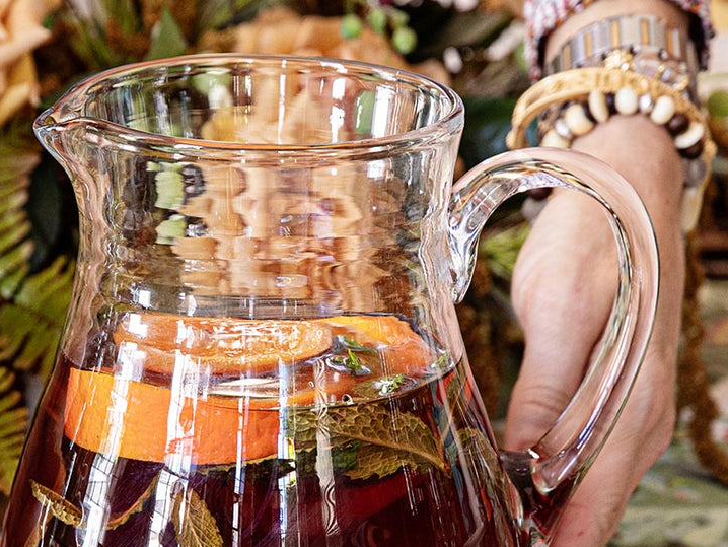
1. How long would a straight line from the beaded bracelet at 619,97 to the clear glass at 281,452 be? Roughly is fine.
about 29 centimeters
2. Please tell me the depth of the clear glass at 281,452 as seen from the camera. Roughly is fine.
about 56 centimeters
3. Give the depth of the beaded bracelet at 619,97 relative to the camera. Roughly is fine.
about 78 centimeters
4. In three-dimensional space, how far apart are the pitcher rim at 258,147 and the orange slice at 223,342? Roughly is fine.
about 5 centimeters
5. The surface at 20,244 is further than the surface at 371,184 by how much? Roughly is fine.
about 31 centimeters
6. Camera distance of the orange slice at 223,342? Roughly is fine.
about 56 centimeters
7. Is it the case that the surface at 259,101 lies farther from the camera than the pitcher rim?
yes
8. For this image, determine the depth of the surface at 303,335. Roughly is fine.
about 57 centimeters
